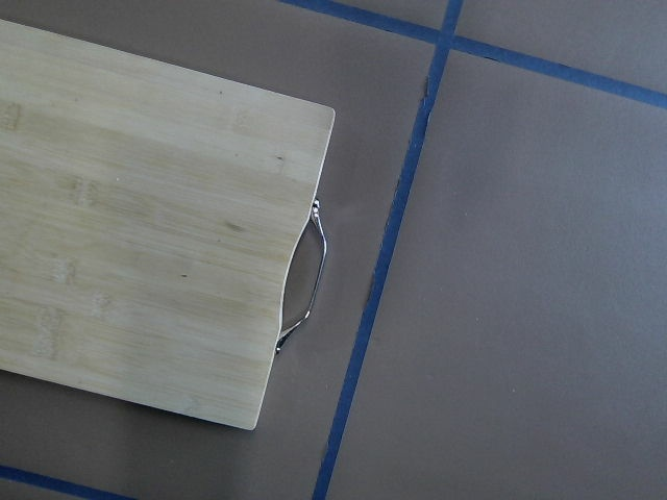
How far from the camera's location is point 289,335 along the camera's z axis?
35.7 cm

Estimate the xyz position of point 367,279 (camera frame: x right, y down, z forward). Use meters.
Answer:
(0.025, 0.023, 0.359)

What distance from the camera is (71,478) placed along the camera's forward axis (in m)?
0.357

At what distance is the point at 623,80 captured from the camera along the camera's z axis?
357 mm

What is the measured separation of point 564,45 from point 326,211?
0.704ft

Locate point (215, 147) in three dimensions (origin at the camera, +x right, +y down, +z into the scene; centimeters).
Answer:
(-8.3, -7.1, 33.8)

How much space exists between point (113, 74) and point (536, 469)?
16.83 inches

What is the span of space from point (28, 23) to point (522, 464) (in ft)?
1.608

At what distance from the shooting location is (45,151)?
0.333 m

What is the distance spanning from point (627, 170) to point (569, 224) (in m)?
0.060

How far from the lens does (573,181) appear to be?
36.1 centimetres

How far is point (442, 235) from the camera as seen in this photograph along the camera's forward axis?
1.180 ft

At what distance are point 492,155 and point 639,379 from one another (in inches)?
8.20

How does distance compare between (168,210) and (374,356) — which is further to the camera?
(374,356)

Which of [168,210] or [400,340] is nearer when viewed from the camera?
[168,210]

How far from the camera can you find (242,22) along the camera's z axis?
1.136ft

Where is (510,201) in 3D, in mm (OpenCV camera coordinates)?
(132, -35, 360)

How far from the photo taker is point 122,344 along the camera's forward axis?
343 millimetres

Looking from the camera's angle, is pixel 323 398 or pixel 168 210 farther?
pixel 323 398

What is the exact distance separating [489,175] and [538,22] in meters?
0.117

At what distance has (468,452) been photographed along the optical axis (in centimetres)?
36.8
